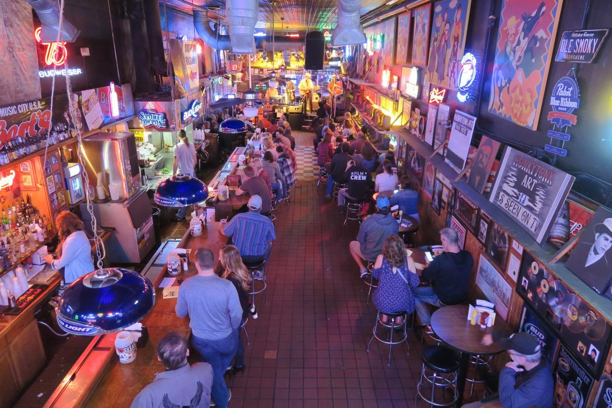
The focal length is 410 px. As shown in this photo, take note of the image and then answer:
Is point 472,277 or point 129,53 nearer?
point 472,277

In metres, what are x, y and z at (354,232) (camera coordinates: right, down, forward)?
(0.98, 0.58, 8.45)

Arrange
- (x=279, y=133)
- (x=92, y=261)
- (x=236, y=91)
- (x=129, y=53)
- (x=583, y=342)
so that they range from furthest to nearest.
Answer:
(x=236, y=91) → (x=279, y=133) → (x=129, y=53) → (x=92, y=261) → (x=583, y=342)

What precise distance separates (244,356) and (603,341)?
3.58 metres

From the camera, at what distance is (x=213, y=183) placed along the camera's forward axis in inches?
333

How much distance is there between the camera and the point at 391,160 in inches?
326

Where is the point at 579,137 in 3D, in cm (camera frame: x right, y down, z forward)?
(212, -51, 320)

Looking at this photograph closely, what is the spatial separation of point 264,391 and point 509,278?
2.81 m

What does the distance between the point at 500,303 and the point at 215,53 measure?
43.1 ft

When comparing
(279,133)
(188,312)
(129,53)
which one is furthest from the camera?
(279,133)

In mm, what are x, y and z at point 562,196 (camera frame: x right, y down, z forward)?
(1857, -52, 2992)

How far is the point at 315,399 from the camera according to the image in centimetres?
438

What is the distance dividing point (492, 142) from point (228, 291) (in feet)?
10.0

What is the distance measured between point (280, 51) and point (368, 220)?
19068 mm

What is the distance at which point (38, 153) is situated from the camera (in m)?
5.33

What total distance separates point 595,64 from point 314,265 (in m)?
5.01

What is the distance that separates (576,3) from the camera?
3184 millimetres

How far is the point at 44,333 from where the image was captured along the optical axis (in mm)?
5250

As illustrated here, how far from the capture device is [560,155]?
11.1ft

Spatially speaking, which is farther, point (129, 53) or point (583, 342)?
point (129, 53)

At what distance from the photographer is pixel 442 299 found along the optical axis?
4.81 m

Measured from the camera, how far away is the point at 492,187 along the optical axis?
13.5 feet

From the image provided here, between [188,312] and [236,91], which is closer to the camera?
[188,312]
